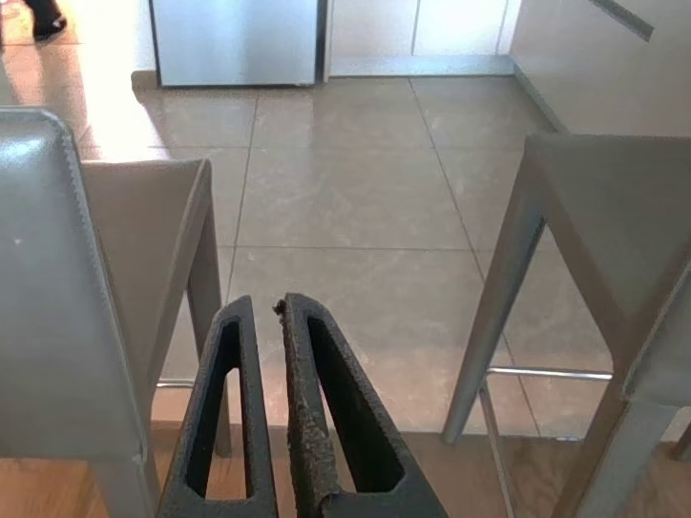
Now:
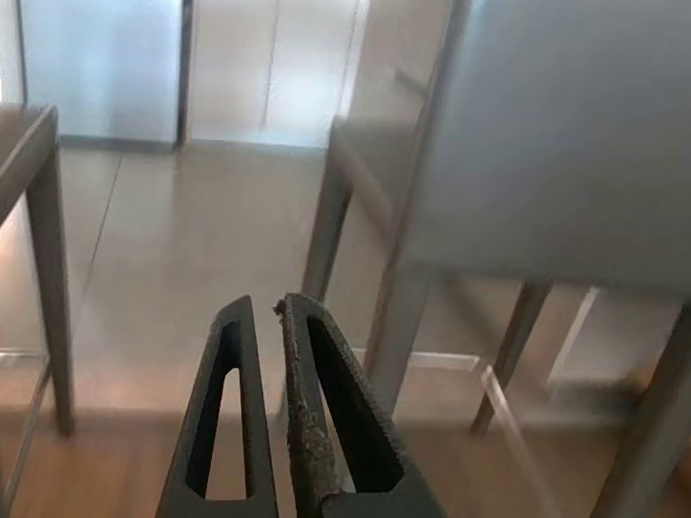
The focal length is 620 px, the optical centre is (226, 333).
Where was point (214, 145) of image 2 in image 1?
[356, 78]
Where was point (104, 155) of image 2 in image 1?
[239, 98]
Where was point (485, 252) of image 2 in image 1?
out of view
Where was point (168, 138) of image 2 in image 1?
[307, 80]
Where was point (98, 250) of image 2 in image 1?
[241, 227]
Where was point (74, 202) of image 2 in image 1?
[213, 168]
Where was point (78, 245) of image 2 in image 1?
[220, 222]
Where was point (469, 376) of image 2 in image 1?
hidden
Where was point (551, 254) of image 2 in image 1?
out of view
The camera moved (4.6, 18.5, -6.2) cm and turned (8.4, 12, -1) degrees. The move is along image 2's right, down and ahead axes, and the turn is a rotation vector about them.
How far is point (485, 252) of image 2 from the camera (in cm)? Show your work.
Same point in image 1: out of view, so can't triangulate
Depth ≈ 54.7 cm
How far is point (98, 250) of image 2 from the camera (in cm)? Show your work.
Same point in image 1: (241, 227)
Lens distortion: small
With the camera's turn undone = (241, 227) rotated by (-8.4, -12, 1) degrees = (111, 317)
Disparity in y = 317 - 250 = 67 px
Pixels from centre = 317 - 333 = -16 px
Depth = (focal length × move down - pixels from centre × move ahead) / disparity = (620 × 18.5 - (-16) × (-6.2)) / 67 = (11470 - 99.2) / 67 = 11370.8 / 67 = 169.7 cm
